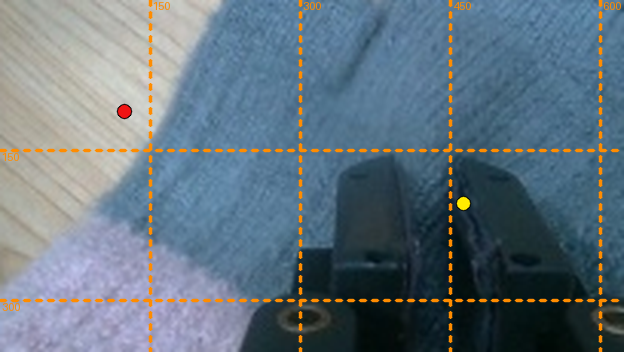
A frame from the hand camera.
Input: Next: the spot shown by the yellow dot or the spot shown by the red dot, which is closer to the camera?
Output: The spot shown by the yellow dot.
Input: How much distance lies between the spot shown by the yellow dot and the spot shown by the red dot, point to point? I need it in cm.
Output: 9.4cm.
